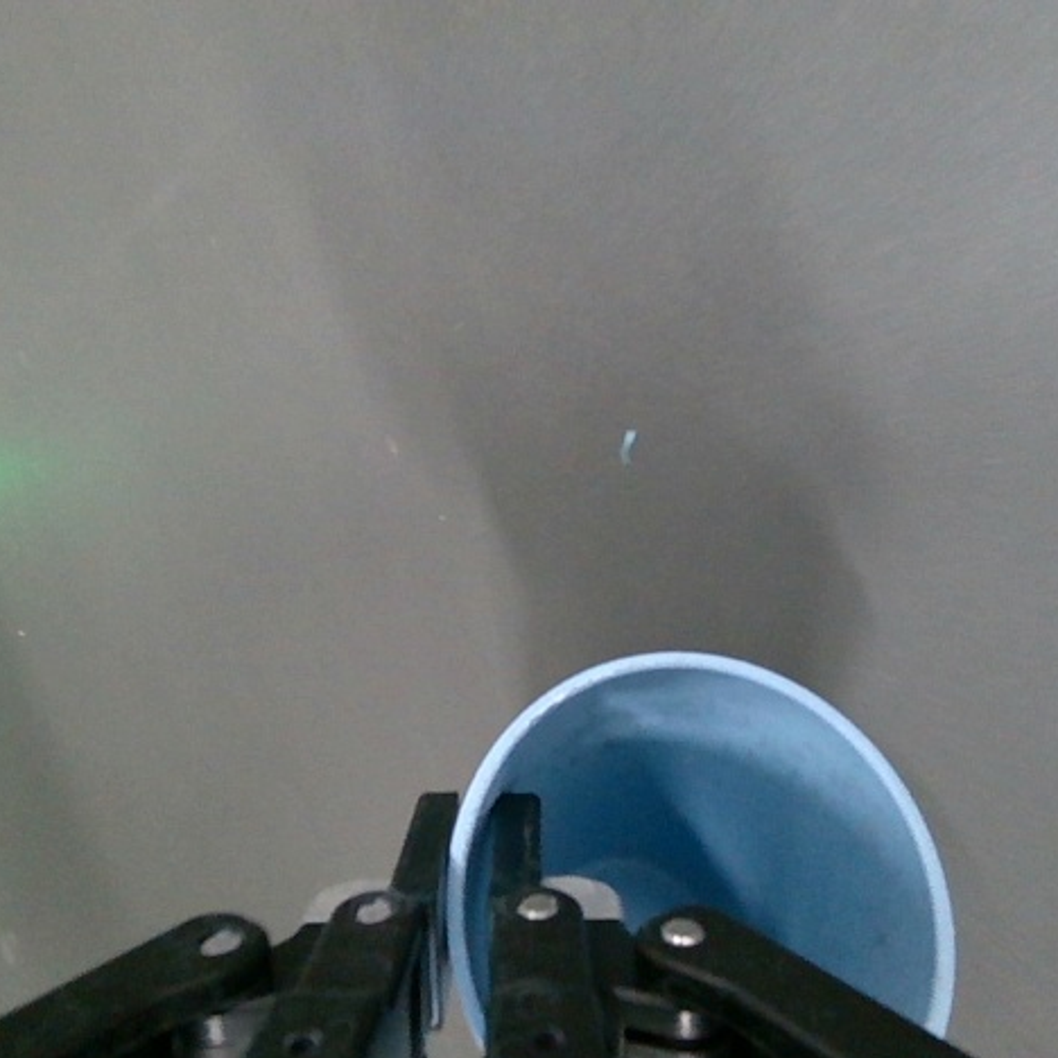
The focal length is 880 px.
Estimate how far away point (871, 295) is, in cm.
17.6
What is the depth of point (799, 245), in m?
0.182
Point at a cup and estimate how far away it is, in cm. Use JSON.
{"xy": [692, 778], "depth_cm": 18.5}
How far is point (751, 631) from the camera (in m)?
0.208
